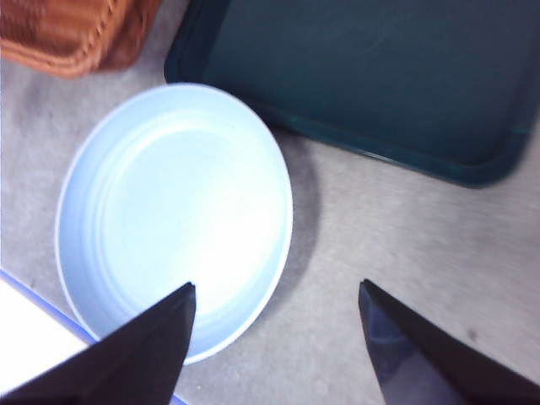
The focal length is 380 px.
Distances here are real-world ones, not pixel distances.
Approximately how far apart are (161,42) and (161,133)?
0.278 ft

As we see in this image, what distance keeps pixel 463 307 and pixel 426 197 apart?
6.6cm

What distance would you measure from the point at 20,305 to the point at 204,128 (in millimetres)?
229

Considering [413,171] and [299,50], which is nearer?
[413,171]

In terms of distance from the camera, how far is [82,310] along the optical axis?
0.918ft

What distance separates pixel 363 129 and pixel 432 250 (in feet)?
0.287

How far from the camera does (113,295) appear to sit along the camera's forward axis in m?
0.295

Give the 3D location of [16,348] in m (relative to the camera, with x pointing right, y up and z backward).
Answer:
(-0.226, -0.129, -0.331)

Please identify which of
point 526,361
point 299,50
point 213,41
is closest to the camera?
point 526,361

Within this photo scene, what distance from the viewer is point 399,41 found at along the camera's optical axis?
250mm

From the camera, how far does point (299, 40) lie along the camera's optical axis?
277 millimetres

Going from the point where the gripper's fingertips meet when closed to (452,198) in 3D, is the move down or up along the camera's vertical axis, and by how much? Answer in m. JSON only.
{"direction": "up", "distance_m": 0.031}

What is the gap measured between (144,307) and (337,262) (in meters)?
0.151

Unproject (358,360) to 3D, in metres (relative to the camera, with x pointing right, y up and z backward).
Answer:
(0.049, -0.097, -0.232)

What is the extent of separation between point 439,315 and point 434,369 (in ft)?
0.535

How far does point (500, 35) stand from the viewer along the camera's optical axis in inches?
9.02

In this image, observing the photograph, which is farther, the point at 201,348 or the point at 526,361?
the point at 201,348

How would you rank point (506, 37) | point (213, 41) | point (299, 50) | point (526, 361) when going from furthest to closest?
1. point (213, 41)
2. point (299, 50)
3. point (506, 37)
4. point (526, 361)

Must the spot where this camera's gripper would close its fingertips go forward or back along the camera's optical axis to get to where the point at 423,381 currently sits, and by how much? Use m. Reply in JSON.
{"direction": "back", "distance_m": 0.045}

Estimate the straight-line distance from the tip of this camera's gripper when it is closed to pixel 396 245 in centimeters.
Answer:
13.3

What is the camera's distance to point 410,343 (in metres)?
0.083

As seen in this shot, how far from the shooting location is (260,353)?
25.5cm

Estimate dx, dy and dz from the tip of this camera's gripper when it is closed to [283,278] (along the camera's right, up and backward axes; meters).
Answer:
(0.003, -0.022, -0.134)

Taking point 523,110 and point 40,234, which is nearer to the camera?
point 523,110

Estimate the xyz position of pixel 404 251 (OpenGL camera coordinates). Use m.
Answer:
(0.078, -0.031, -0.232)

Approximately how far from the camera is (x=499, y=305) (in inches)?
8.29

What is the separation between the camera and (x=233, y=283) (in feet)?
0.880
